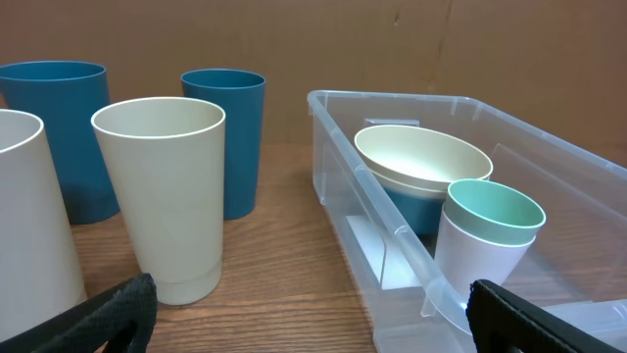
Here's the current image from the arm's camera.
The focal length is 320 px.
Need the left-right offset of the container at (569, 274) wrt the fingertips. Measure in inches. Don't use digits.
Right: eleven inches.
distance left right from fingers to the green cup? Measure in inches. Don't use digits.
Right: five inches.
In the direction the gripper is pointing, how far off is the container at (569, 274)? Measure in inches. Don't use digits.
Eight inches.
What is the depth gap between the gripper fingertips and the green cup, along the approach direction only? Measure in inches. Don't use digits.
Five inches.
